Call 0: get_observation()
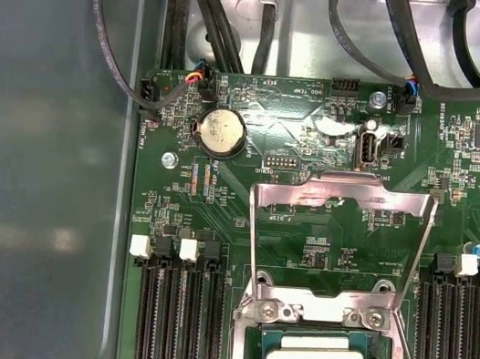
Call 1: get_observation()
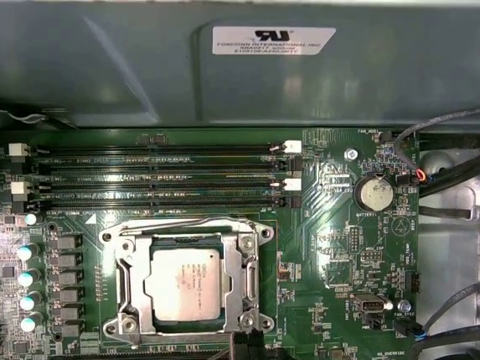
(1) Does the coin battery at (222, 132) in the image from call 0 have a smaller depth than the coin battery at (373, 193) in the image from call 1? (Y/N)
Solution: Y
